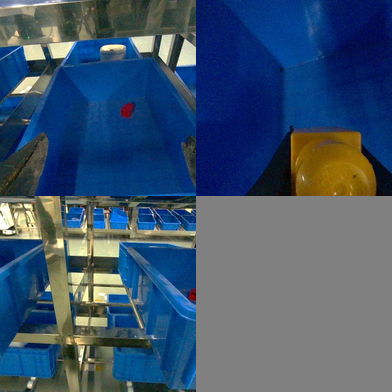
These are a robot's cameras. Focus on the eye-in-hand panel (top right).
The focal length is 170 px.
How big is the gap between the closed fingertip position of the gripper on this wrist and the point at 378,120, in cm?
15.2

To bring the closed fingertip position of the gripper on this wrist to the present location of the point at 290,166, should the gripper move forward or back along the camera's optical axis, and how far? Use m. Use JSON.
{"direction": "back", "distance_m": 0.028}

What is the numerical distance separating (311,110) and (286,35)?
0.12 meters

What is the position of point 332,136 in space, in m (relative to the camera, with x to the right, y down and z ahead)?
(0.017, 0.017, 0.074)

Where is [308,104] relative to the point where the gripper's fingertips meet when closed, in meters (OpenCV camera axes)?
(0.009, -0.014, 0.169)

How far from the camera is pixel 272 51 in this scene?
28.9 cm

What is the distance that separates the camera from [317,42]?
0.886 ft

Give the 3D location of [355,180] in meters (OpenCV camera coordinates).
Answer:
(0.022, 0.030, 0.058)

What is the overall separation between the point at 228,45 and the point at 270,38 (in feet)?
0.26

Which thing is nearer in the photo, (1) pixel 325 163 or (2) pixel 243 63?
(1) pixel 325 163

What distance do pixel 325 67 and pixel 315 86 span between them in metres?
0.04

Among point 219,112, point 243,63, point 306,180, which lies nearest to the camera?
point 306,180

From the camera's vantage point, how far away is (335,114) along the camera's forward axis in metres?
0.24

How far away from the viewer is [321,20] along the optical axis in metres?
0.23

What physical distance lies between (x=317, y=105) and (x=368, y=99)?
0.252 ft

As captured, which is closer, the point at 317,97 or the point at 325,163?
the point at 325,163

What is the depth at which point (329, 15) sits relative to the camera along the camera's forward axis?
8.86 inches

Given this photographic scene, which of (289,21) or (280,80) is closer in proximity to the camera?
(289,21)

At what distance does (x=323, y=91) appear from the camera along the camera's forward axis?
26.7 centimetres

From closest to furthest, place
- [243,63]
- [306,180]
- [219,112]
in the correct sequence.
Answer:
[306,180], [219,112], [243,63]

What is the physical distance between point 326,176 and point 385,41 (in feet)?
0.84

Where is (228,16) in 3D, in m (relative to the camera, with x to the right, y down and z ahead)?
(-0.084, -0.104, 0.219)

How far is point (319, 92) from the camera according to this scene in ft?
0.88

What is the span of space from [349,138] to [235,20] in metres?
0.22

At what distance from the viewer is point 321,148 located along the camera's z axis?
0.212ft

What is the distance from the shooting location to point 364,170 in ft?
0.19

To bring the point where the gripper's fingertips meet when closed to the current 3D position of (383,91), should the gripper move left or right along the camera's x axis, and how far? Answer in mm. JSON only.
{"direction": "right", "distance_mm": 113}
